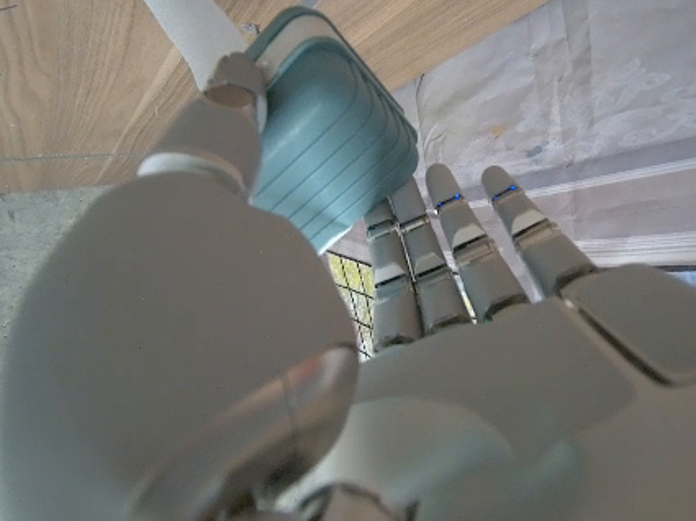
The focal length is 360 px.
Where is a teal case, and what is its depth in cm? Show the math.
Position in the image: (338, 136)
Opposite edges: (268, 85), (370, 208)
Apparent span = √((370 - 268)² + (208 - 85)²) = 160 px
Actual span ≈ 5.9 cm
Depth = focal length × actual span / apparent span = 360 × 5.9 / 160 = 13.3 cm
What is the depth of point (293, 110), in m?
0.112
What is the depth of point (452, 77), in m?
0.537
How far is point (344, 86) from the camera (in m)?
0.113
